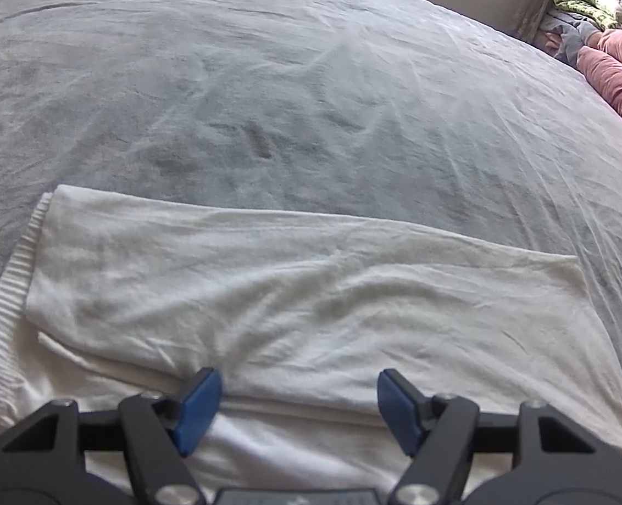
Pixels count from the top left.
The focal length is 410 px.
pixel (x=392, y=166) depth - 314 millimetres
sensor-to-pixel (x=572, y=378) distance - 201 millimetres
camera depth of pixel (x=90, y=18) - 457 millimetres
pixel (x=236, y=338) camera distance - 169 millimetres
pixel (x=287, y=445) z-depth - 148 millimetres
pixel (x=572, y=378) → pixel (x=90, y=18) length - 673 millimetres
closer to camera (pixel (x=320, y=62) vs pixel (x=615, y=128)) - pixel (x=320, y=62)
